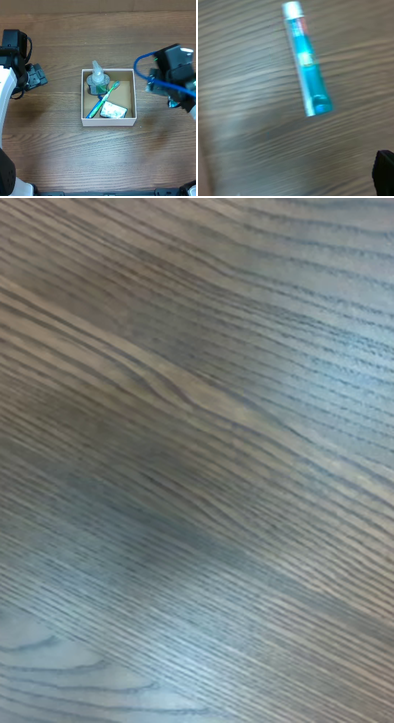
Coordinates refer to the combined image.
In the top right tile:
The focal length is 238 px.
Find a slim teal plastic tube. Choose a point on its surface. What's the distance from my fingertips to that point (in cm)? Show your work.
Where the fingertips would meet: pixel (266, 164), depth ≈ 9.5 cm
Slim teal plastic tube: pixel (305, 60), depth ≈ 29.6 cm
Ahead = object depth − fingertip depth = 29.6 − 9.5 = 20.1 cm
Right of the fingertips ≈ 4.9 cm
Down from the fingertips ≈ -5.6 cm
Straight-line distance = √(ahead² + right² + down²) = √(20.1² + 4.9² + (-5.6)²) = 21.4 cm
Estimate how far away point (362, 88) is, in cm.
31.3
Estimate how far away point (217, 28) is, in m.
0.32
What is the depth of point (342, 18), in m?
0.32
